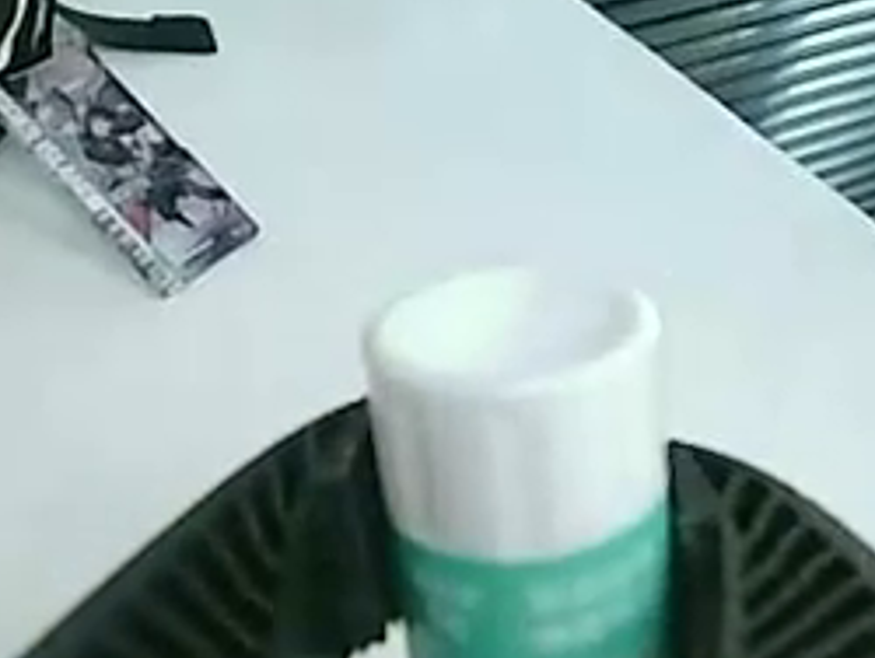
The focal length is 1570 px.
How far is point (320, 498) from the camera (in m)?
0.12
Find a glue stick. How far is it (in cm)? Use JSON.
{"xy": [509, 379], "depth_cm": 11.3}
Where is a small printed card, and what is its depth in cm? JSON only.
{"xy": [152, 197], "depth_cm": 54.9}
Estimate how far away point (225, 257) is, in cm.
55.3
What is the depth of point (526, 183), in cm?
61.9
